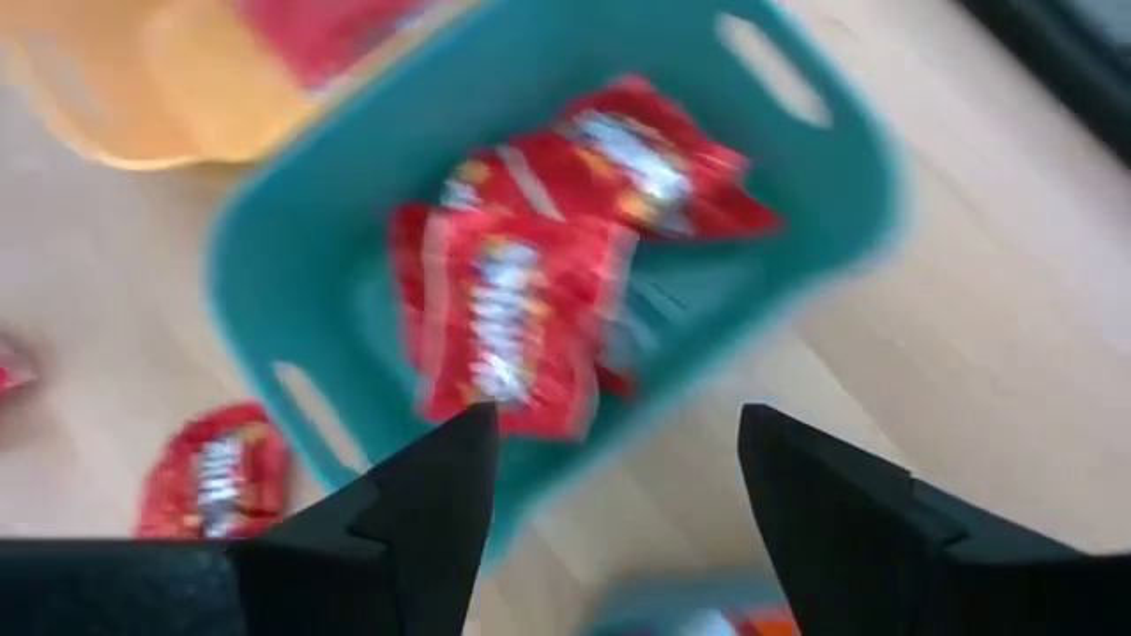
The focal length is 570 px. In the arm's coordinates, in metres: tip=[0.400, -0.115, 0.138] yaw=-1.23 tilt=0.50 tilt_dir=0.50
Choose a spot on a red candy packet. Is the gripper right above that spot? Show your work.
Red candy packet: at (218, 483)
Where the gripper would land: (621, 407)
Error right in the picture: about -0.168 m
Error up in the picture: about -0.032 m
Picture right, in the arm's axes = (cos(yaw), sin(yaw)) = (cos(-1.23), sin(-1.23)) = (0.334, -0.942)
Picture up, in the arm's axes = (-sin(yaw), cos(yaw)) = (0.942, 0.334)
Move = error right * picture right + error up * picture up = -0.168 * (0.334, -0.942) + (-0.032) * (0.942, 0.334) = (-0.086, 0.148) m
Target = tip + move = (0.400, -0.115) + (-0.086, 0.148) = (0.314, 0.033) m
Distance to move = sqrt((-0.086)^2 + 0.148^2) = 0.171 m
Lined up (within 0.02 m)? 0.171 >= 0.02, so no
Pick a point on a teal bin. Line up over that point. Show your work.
Teal bin: at (301, 280)
Where the gripper would land: (621, 407)
Error right in the picture: about -0.120 m
Error up in the picture: about 0.048 m
Picture right, in the arm's axes = (cos(yaw), sin(yaw)) = (cos(-1.23), sin(-1.23)) = (0.334, -0.942)
Picture up, in the arm's axes = (-sin(yaw), cos(yaw)) = (0.942, 0.334)
Move = error right * picture right + error up * picture up = -0.120 * (0.334, -0.942) + 0.048 * (0.942, 0.334) = (0.005, 0.129) m
Target = tip + move = (0.400, -0.115) + (0.005, 0.129) = (0.405, 0.014) m
Distance to move = sqrt(0.005^2 + 0.129^2) = 0.129 m
Lined up to begin with (within 0.02 m)? 0.129 >= 0.02, so no
